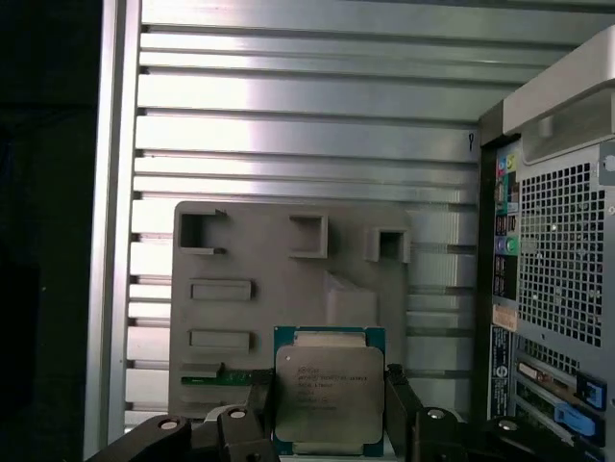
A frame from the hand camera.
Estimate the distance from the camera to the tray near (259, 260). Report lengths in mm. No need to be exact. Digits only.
354
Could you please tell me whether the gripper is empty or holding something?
Holding something
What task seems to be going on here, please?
The gripper seems to be moving a computer processor to or from the grey tray.
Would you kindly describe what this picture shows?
A gripper holds a computer processor over a grey tray with slots on a ridged metal surface, with a computer case on the right.
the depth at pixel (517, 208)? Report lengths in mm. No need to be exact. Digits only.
310
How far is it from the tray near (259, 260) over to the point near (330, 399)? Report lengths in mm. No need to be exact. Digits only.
216
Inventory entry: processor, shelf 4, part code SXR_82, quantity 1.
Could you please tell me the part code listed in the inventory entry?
The part code listed is SXR_82.
